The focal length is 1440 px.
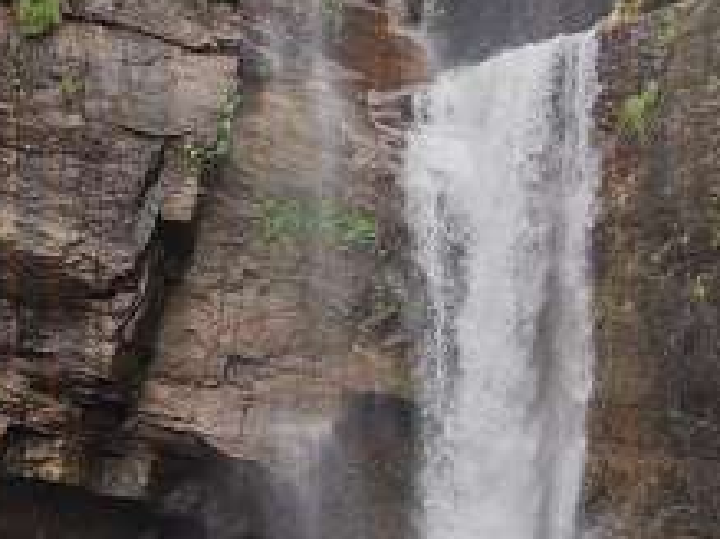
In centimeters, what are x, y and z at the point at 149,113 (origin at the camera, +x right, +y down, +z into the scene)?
(-331, -245, 2243)

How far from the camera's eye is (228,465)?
72.7ft

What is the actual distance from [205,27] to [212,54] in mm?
507

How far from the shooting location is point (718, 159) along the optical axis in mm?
22028

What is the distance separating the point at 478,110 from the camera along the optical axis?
26532 mm

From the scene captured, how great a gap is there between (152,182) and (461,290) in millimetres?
5828

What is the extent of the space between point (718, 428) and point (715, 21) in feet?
21.4

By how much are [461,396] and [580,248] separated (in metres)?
3.14

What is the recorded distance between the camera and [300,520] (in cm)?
2289

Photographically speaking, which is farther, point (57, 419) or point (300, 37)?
point (300, 37)

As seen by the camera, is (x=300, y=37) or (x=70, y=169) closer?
(x=70, y=169)

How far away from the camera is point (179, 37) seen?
76.6 feet

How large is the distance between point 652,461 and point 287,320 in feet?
19.6

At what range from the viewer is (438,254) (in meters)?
24.9

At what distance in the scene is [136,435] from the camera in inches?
852

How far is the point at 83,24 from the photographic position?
22517 mm

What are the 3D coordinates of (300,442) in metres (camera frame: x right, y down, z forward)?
(-0.95, 2.69, 22.66)

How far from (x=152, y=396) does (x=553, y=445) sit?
6.49 meters

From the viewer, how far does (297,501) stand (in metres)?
22.8

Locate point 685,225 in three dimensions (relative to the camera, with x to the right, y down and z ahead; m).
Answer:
(4.91, -0.69, 22.30)
